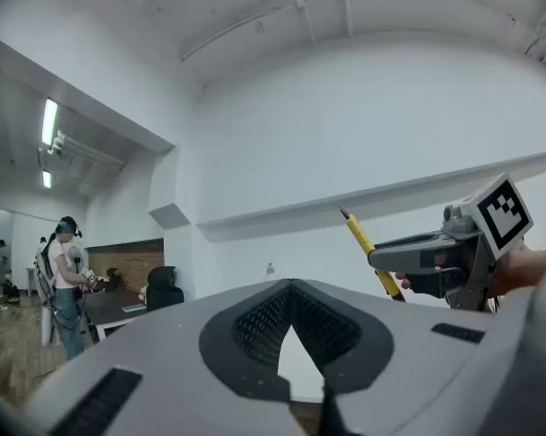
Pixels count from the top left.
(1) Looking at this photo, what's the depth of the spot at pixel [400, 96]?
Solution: It's roughly 58.7 cm from the lens.
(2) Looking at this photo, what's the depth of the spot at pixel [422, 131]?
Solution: It's roughly 54.3 cm from the lens.
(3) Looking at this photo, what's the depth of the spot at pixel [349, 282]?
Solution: It's roughly 80.3 cm from the lens.
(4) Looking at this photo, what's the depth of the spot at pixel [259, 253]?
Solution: It's roughly 104.0 cm from the lens.
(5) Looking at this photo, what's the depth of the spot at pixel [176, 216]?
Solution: It's roughly 110.0 cm from the lens.
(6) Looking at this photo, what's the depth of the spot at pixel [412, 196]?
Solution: It's roughly 68.8 cm from the lens.
